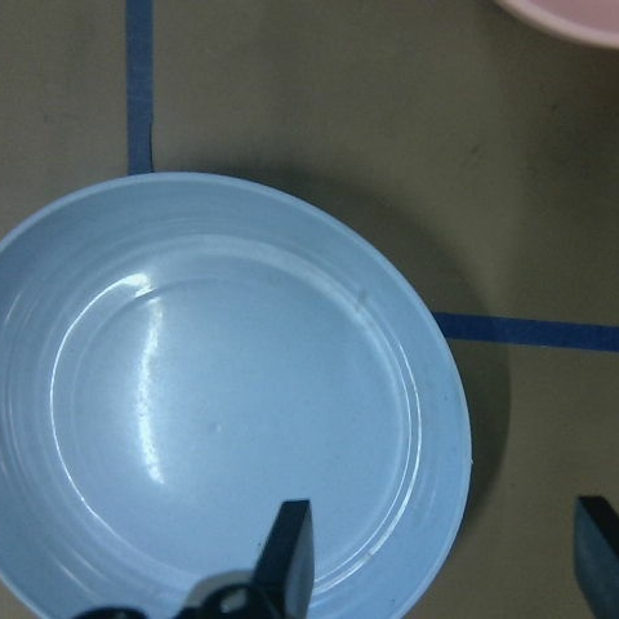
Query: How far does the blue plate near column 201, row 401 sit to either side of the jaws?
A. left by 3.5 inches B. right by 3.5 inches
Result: A.
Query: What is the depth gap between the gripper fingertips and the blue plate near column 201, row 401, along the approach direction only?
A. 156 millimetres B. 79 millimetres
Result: B.
